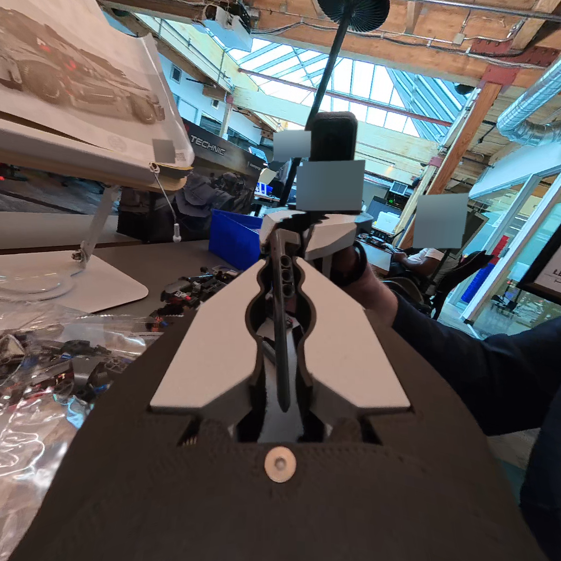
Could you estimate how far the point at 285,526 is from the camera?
About 0.041 m

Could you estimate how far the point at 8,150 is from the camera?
About 0.217 m

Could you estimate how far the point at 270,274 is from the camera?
About 0.127 m

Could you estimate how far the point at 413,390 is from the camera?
About 0.066 m

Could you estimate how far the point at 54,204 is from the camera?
About 2.507 m

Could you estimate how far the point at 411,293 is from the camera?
About 0.625 m

